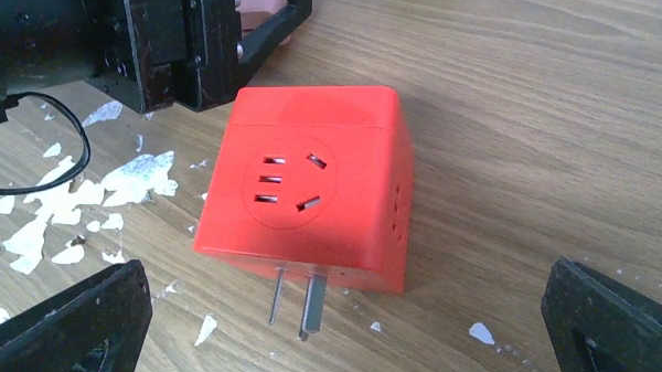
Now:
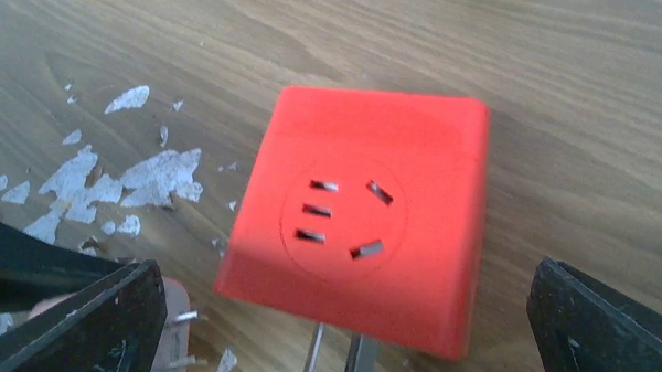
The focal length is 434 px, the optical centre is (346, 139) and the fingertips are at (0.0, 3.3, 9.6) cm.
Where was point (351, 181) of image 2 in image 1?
[295, 155]
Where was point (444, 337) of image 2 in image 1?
[368, 259]
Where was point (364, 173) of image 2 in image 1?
[305, 148]
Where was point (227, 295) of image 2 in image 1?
[203, 251]
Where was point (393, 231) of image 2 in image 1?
[327, 187]
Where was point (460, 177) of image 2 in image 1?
[376, 144]
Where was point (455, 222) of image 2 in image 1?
[372, 177]
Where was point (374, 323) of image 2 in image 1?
[316, 254]
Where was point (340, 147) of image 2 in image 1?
[285, 131]
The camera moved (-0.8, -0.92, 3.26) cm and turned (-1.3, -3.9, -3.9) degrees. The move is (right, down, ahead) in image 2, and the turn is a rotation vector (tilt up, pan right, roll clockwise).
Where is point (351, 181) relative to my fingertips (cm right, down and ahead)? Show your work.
In image 1: (295, 155)
Lens distortion: small
Corrected for the turn = (295, 155) rotated by (1.3, 3.9, 3.9) degrees = (324, 143)
Parallax in y = 143 − 181 = -38 px
Pixels from centre = 143 − 139 = 4 px
Depth = (focal length × move down − pixels from centre × move ahead) ÷ parallax = (434 × (-0.92) − 4 × 3.26) ÷ (-38) = (-399.28 − 13.04) ÷ (-38) = -412.32 ÷ (-38) = 10.9 cm
Right of the camera = (x − centre x) × depth ÷ focal length = (351 − 346) × 10.9 ÷ 434 = 0.1 cm
Down from the camera = (y − centre y) × depth ÷ focal length = (181 − 139) × 10.9 ÷ 434 = 1.1 cm
Offset = (right, down, depth) − fingertips = (0.1, 1.1, 10.9) − (0.0, 3.3, 9.6) = (0.1, -2.2, 1.3) cm
Would closing now pinch that exact spot? no
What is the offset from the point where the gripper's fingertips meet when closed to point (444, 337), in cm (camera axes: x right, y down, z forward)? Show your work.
In image 1: (368, 259)
Lens distortion: small
Corrected for the turn = (368, 259) rotated by (1.3, 3.9, 3.9) degrees = (390, 251)
Parallax in y = 251 − 337 = -86 px
Pixels from centre = 251 − 139 = 112 px
Depth = (focal length × move down − pixels from centre × move ahead) ÷ parallax = (434 × (-0.92) − 112 × 3.26) ÷ (-86) = (-399.28 − 365.12) ÷ (-86) = -764.4 ÷ (-86) = 8.9 cm
Right of the camera = (x − centre x) × depth ÷ focal length = (444 − 346) × 8.9 ÷ 434 = 2.0 cm
Down from the camera = (y − centre y) × depth ÷ focal length = (337 − 139) × 8.9 ÷ 434 = 4.1 cm
Offset = (right, down, depth) − fingertips = (2.0, 4.1, 8.9) − (0.0, 3.3, 9.6) = (2.0, 0.8, -0.7) cm
Would closing now pinch that exact spot? yes
